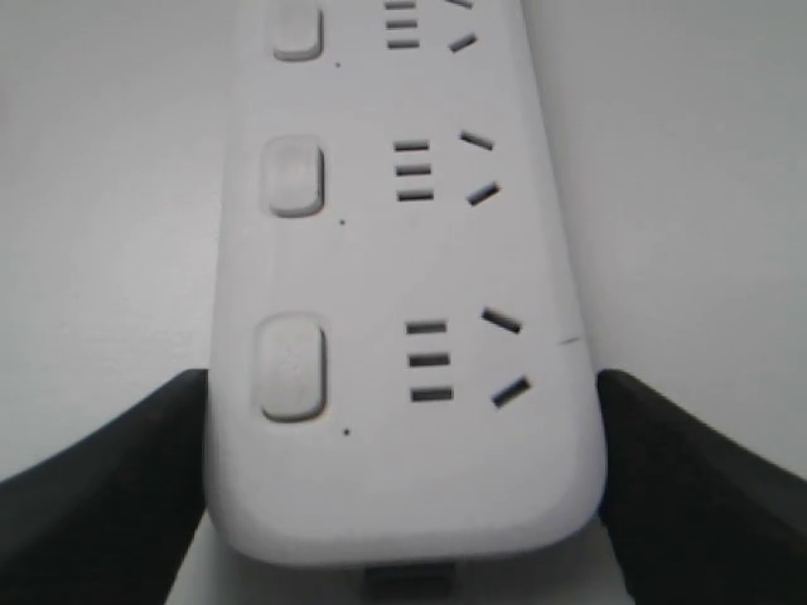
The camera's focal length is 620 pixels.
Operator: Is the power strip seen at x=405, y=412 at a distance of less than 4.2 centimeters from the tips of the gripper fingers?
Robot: yes
